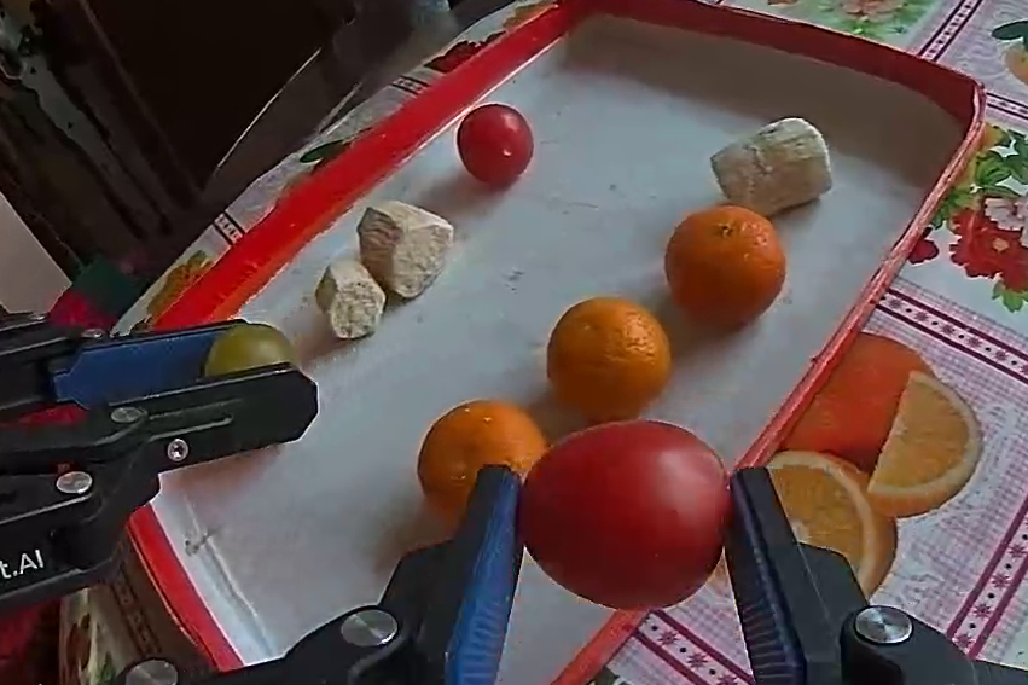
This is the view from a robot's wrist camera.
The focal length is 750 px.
The green tomato @ x=249, y=347: which way does the small red tomato @ x=497, y=144 have to move to get there, right or left?

left

The big red tomato @ x=622, y=512 is fixed. To meet it, should the small red tomato @ x=497, y=144 go farther from the camera or closer to the camera? Reply with one of those two words.

closer

Hey, how would you shift the big red tomato @ x=622, y=512 so it ends up where the green tomato @ x=249, y=347 is? Use the camera's left/right, up/down and forward/back. (in cm)

left 9.0, up 1.9, forward 6.0

Looking at the gripper camera image, is the small red tomato @ x=497, y=144 narrower than 2 centimetres?

No

On screen, relative to the small red tomato @ x=497, y=144, is the green tomato @ x=249, y=347 up or down?

down

